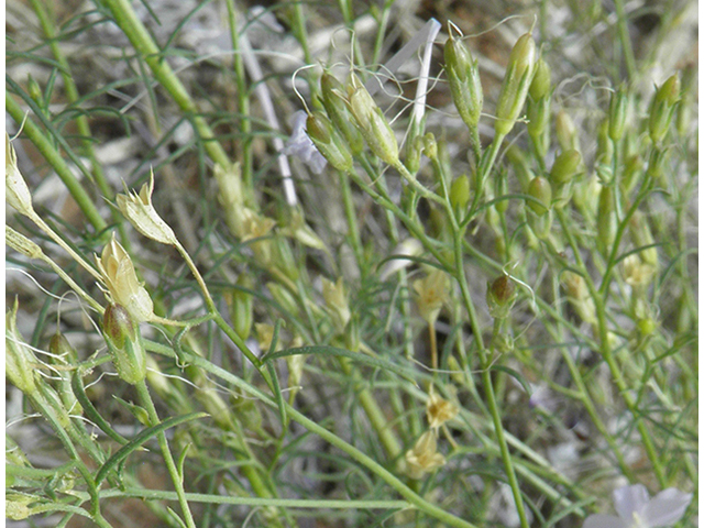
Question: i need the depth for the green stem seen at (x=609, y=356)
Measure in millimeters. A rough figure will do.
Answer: 127

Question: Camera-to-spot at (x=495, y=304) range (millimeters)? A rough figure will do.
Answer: 110

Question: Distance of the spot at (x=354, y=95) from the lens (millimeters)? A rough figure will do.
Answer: 107

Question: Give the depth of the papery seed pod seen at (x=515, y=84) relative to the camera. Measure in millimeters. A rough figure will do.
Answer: 111

